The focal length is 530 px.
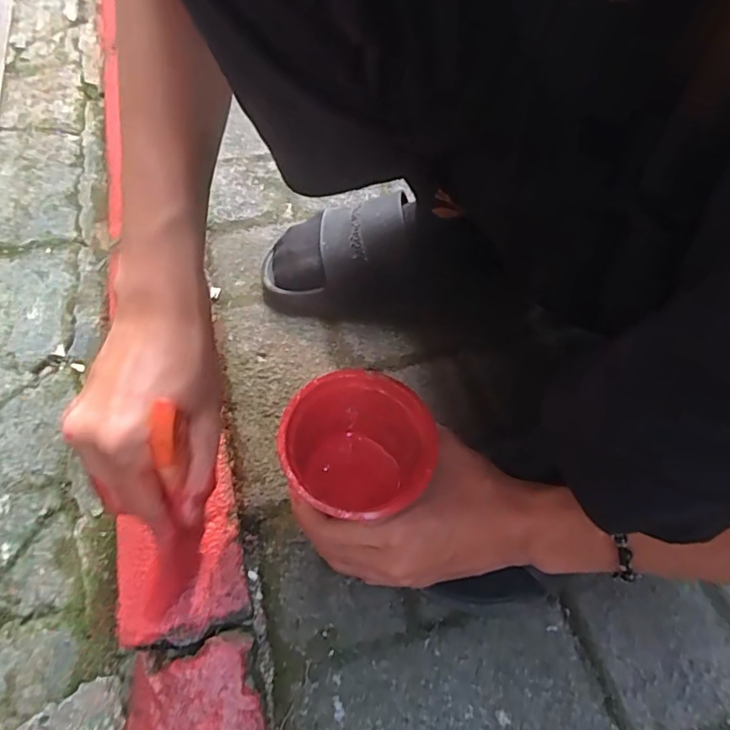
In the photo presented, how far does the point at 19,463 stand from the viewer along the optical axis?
17.13 inches

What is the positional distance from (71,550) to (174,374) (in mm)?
219

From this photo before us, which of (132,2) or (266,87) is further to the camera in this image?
(132,2)

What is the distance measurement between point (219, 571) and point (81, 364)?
0.796 ft

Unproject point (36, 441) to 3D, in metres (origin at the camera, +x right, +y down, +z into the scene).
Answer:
(-0.276, 0.064, 0.445)

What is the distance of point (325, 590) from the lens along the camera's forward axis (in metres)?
0.381

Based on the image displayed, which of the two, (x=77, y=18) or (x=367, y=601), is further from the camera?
(x=77, y=18)

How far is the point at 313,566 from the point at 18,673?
20.6 cm

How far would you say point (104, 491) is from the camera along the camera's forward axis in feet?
0.924

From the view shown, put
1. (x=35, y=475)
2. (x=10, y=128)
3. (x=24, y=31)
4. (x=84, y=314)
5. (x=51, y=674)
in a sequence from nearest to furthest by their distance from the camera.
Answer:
(x=51, y=674)
(x=35, y=475)
(x=84, y=314)
(x=10, y=128)
(x=24, y=31)

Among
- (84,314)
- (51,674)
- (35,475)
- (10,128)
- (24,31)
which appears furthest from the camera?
(24,31)

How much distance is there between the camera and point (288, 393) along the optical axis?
46.2cm

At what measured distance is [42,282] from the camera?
0.534 m

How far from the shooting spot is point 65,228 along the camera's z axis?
578mm

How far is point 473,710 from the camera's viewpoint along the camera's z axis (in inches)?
13.56

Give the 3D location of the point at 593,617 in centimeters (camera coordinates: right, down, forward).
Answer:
(16.0, 17.7, 37.3)

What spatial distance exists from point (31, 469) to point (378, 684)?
1.046ft

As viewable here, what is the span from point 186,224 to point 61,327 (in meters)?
0.278

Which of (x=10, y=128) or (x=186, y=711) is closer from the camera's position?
(x=186, y=711)

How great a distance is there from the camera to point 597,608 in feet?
1.233

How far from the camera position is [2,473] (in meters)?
0.429

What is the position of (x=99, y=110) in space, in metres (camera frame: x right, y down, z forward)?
(-0.349, -0.333, 0.696)

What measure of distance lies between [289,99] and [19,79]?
681mm
